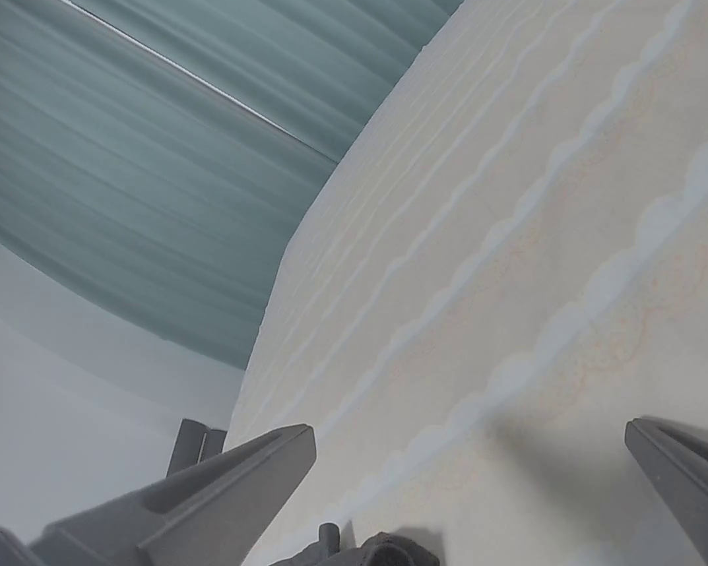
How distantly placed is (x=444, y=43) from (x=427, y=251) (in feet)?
2.146

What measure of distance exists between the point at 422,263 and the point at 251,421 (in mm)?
468

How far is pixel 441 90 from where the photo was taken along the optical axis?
1.416ft

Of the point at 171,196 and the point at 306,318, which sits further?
the point at 171,196

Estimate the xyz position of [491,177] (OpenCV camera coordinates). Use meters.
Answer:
(0.086, -0.068, 0.202)

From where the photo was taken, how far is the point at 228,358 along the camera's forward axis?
2326 mm

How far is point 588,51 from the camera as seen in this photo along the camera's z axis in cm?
15.6

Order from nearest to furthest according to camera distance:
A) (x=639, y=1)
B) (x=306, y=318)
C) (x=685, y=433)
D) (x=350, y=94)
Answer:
1. (x=685, y=433)
2. (x=639, y=1)
3. (x=306, y=318)
4. (x=350, y=94)

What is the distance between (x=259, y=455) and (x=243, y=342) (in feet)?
7.484

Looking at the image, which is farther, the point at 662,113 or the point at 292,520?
the point at 292,520

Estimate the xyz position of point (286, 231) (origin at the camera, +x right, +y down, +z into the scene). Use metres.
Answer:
(-0.334, -0.245, 1.702)

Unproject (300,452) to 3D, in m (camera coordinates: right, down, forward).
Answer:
(-0.017, 0.047, 0.095)

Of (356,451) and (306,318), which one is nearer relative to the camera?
(356,451)

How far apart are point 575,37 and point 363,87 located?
1.264 metres

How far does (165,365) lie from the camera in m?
2.173

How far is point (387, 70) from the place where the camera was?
123.1cm

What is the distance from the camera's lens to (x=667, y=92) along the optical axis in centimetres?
9.3

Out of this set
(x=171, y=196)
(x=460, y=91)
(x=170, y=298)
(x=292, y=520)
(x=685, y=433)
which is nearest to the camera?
(x=685, y=433)

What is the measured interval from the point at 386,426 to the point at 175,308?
7.075 feet

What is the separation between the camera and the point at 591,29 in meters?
0.161

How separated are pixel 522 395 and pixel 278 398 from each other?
1.290 feet

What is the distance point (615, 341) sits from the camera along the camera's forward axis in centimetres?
8.7

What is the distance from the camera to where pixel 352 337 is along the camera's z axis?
0.300 metres
